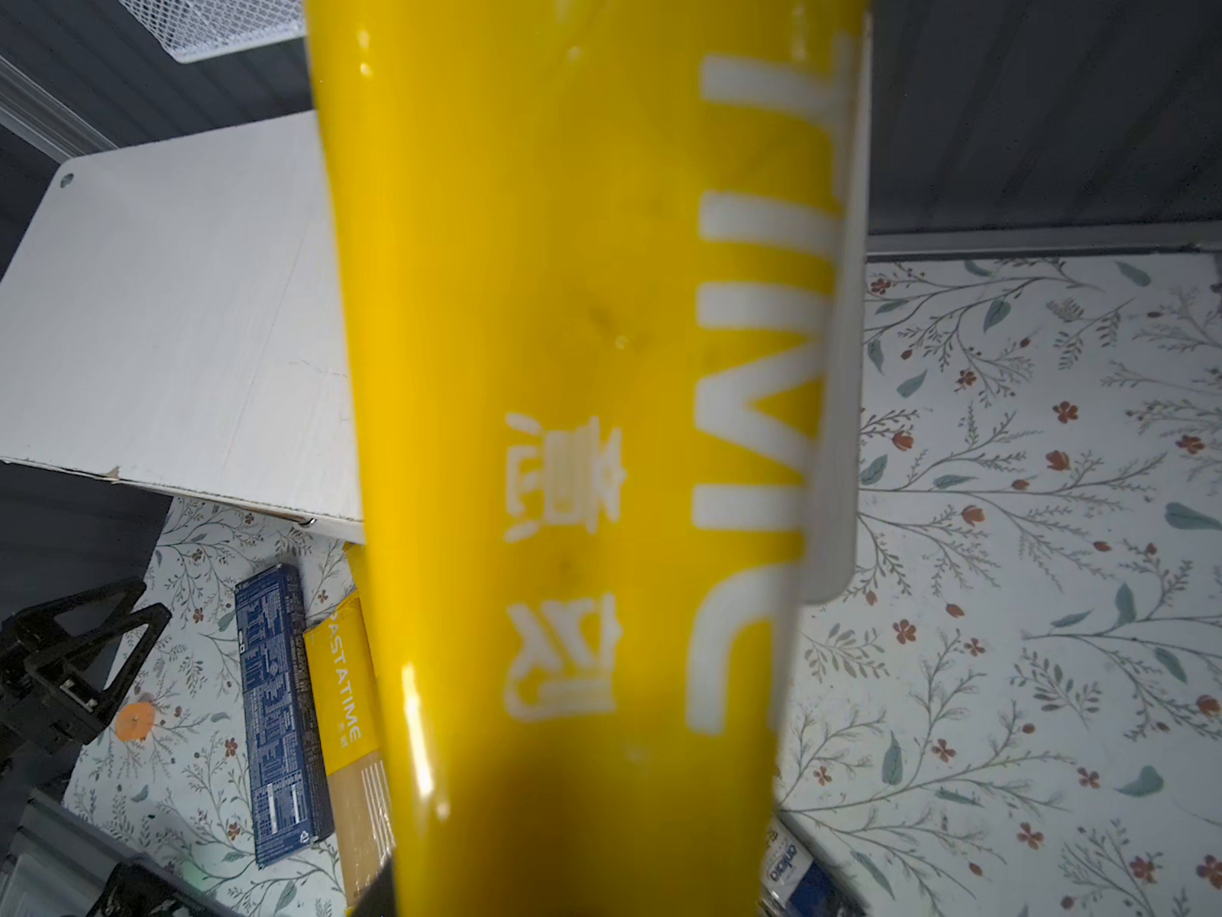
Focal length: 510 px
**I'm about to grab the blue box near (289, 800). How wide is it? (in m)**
About 0.078 m

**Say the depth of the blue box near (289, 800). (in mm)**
About 510 mm

